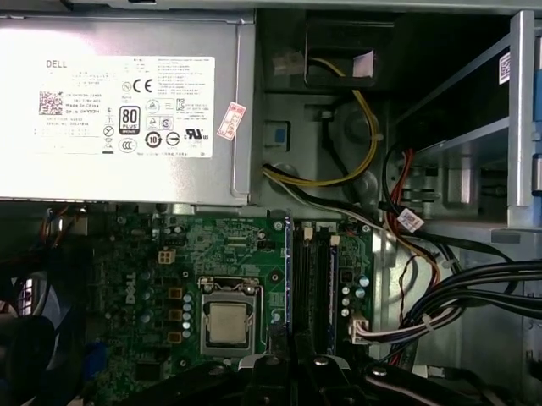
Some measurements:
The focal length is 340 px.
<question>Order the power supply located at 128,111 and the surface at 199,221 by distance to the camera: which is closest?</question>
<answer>The power supply located at 128,111</answer>
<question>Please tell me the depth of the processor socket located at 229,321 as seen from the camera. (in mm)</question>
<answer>Approx. 274 millimetres</answer>
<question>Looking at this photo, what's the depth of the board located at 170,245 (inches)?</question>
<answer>Approx. 10.9 inches</answer>
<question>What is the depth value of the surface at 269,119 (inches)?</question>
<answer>Approx. 11.4 inches</answer>
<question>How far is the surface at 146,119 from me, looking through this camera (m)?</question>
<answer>Approx. 0.140 metres</answer>
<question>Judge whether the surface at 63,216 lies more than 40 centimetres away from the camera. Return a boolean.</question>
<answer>False</answer>
